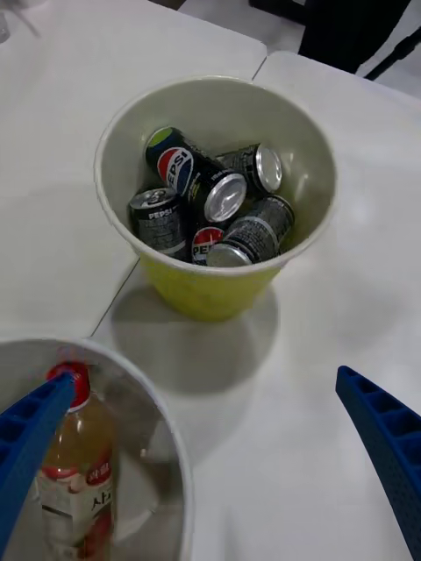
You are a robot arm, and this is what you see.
Point (258, 484): more than 0.3 m from the lens or not? True or false?
Answer: true
How far is point (252, 287) from point (373, 160)?
Answer: approximately 0.430 m
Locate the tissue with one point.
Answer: I can't tell, because I don't see any tissue.
